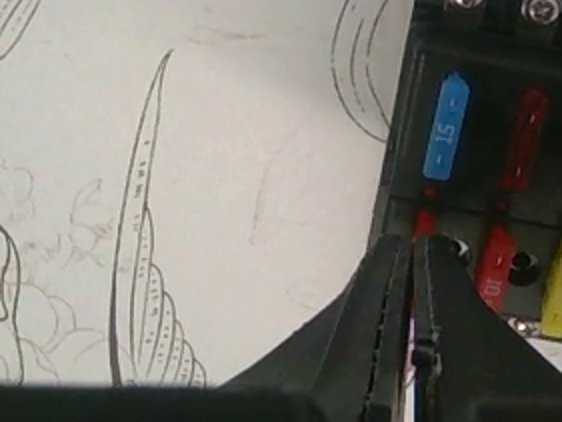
Distance, pixel (31,251) to pixel (163,357) in cm? Use a full sentence. -> From pixel (31,251) to pixel (163,357) it is 4.2 cm.
For this image, determine the depth of pixel (93,291). I need it in cm. Use a full sentence. -> Looking through the camera, pixel (93,291) is about 20.8 cm away.
Next, the distance between pixel (29,255) and pixel (183,323). I need it in cm. Use a full sentence. -> The segment joining pixel (29,255) and pixel (183,323) has a length of 4.1 cm.
Tell me the distance from the viewpoint to pixel (31,251). I need it in cm. Use a full sentence. -> From where the picture was taken, pixel (31,251) is about 20.5 cm away.
If I'm looking through this camera, how far away is pixel (215,81) in cm? Use a full sentence. -> In camera coordinates, pixel (215,81) has a depth of 17.6 cm.
How far does the camera sit from pixel (163,357) in cm? Use a full sentence. -> The z-distance from the camera to pixel (163,357) is 21.4 cm.
does the camera sit more than 40 cm from pixel (29,255) -> no
Guess how far pixel (183,323) is from the lens. I need it in cm. Use a full sentence. -> Along the camera's viewing axis, pixel (183,323) is 20.7 cm out.
